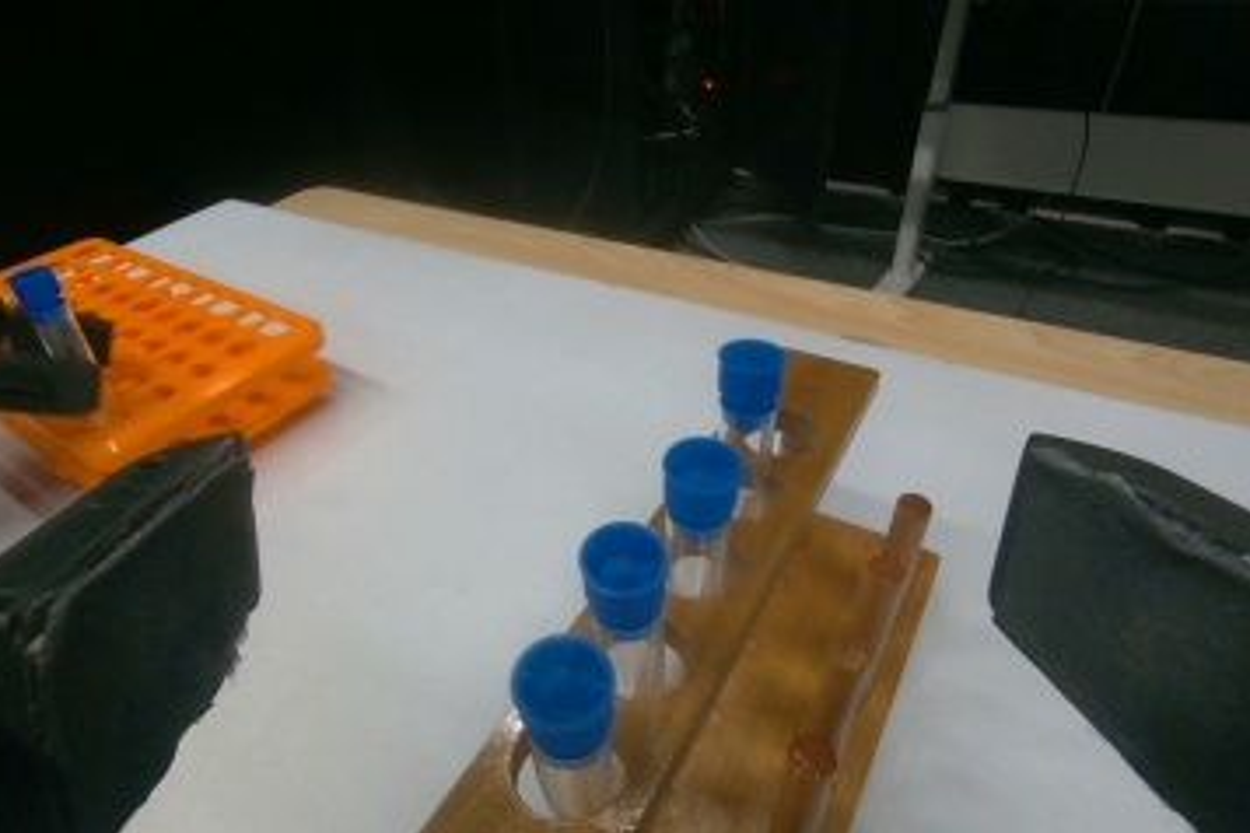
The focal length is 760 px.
> please estimate depth for the orange rack located at (x=218, y=369)
0.355 metres
> Tell me the width of the test tube located at (x=625, y=554) in the real world.
0.013 metres
> Looking at this photo, what's the depth of the wooden tube rack located at (x=744, y=750)?
0.220 metres
> Depth of the blue cap located at (x=565, y=680) from the viewer?
0.124 metres
